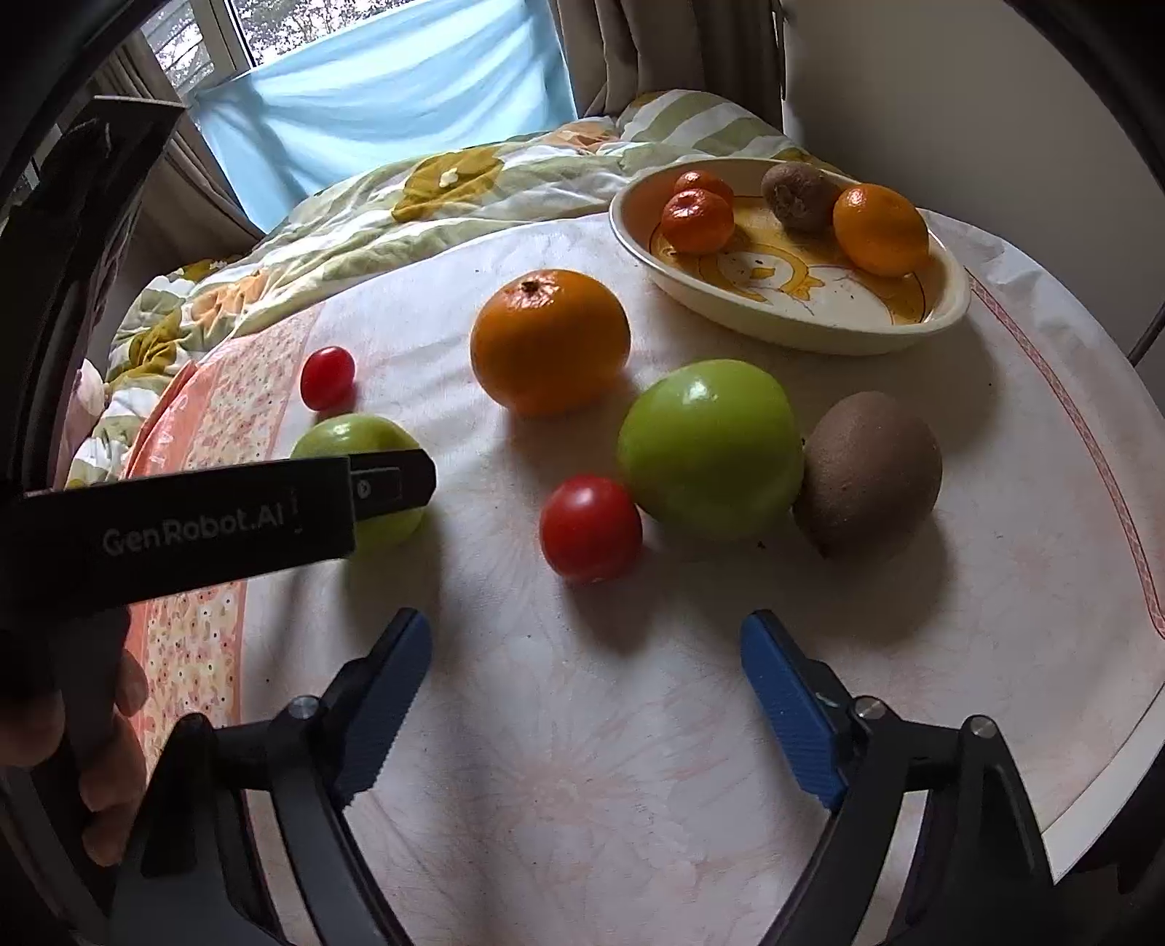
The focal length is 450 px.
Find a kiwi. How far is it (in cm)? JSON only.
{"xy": [867, 474], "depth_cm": 10.8}
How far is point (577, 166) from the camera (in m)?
0.613
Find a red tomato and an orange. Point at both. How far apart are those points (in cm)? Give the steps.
Red tomato: at (590, 528), depth ≈ 12.6 cm
Orange: at (550, 339), depth ≈ 14.1 cm
Gap in the image plane ≈ 6.2 cm
Depth gap = 14.1 - 12.6 = 1.5 cm
Straight-line distance = √(gap in the image plane² + depth gap²) = √(6.2² + 1.5²) = 6.4 cm
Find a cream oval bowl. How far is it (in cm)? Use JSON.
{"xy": [802, 332], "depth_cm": 14.7}
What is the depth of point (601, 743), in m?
0.116
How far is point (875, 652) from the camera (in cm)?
11.4
